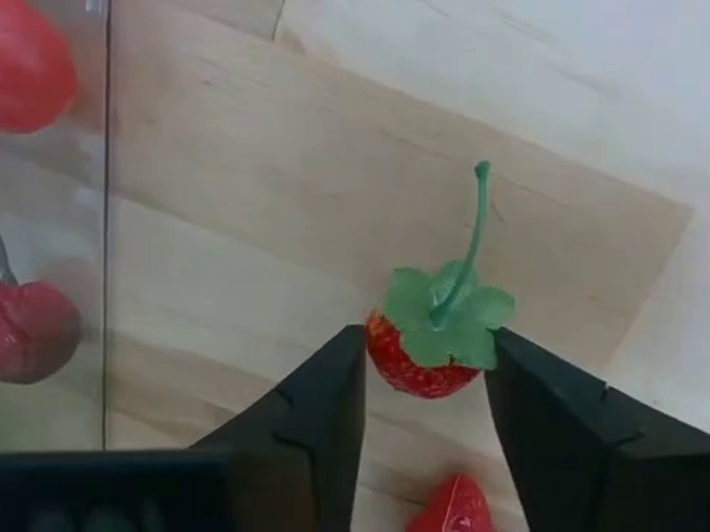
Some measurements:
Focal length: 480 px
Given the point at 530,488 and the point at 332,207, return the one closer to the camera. The point at 530,488.
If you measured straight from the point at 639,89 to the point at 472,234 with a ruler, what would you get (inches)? 1.8 in.
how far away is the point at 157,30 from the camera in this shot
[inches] 4.1 in.
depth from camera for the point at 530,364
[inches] 3.2 in.
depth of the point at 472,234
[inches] 4.2 in.
